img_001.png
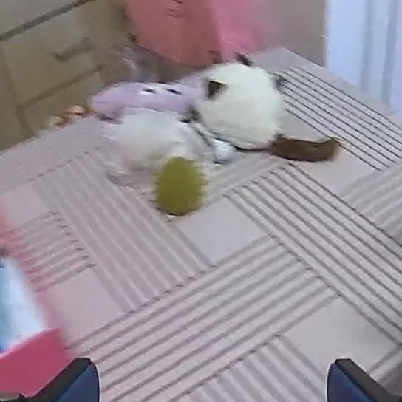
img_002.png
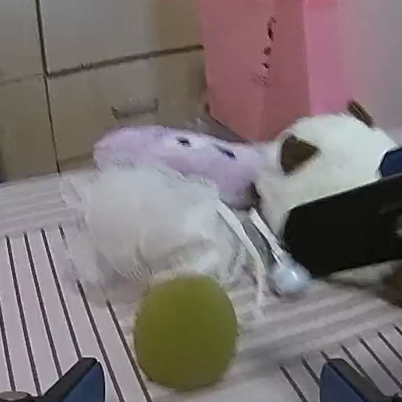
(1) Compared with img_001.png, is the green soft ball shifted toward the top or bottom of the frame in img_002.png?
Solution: bottom
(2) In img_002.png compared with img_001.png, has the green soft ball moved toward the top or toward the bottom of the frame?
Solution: toward the bottom
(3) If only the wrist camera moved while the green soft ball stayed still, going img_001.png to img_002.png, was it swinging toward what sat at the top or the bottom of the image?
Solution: the top
